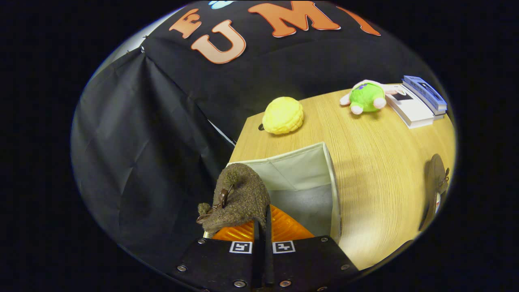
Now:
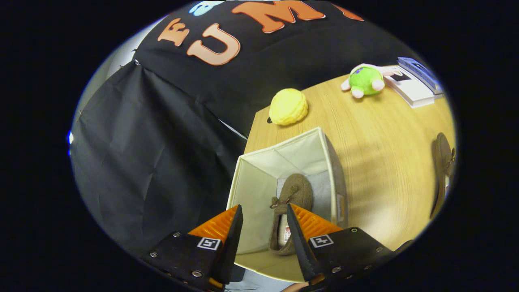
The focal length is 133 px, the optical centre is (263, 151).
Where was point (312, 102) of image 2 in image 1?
[308, 114]
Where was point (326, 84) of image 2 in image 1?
[325, 96]
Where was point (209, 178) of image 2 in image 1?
[190, 179]
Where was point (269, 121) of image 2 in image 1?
[261, 128]
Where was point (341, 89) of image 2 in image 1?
[339, 104]
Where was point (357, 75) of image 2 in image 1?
[360, 91]
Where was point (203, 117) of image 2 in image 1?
[193, 115]
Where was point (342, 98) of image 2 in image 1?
[339, 112]
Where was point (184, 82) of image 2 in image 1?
[181, 76]
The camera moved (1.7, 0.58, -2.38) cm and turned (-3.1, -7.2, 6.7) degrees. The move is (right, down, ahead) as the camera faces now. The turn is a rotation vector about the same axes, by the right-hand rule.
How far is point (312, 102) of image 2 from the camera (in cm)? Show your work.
In image 1: (308, 114)
Lens distortion: too large to triangulate
Depth by eye ~ 48.4 cm
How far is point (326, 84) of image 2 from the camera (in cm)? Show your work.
In image 1: (325, 96)
Lens distortion: too large to triangulate
Depth by eye ~ 47.1 cm
